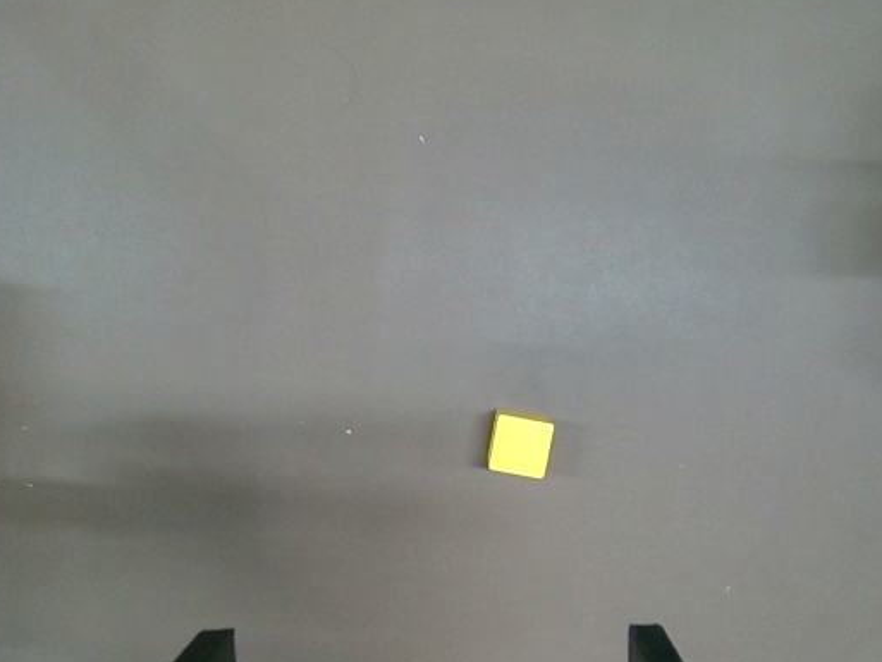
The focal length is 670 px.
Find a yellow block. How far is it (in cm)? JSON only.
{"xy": [520, 446], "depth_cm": 57.5}
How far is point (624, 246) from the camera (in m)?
0.603
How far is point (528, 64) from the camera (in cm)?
58.6
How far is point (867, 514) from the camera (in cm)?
62.8
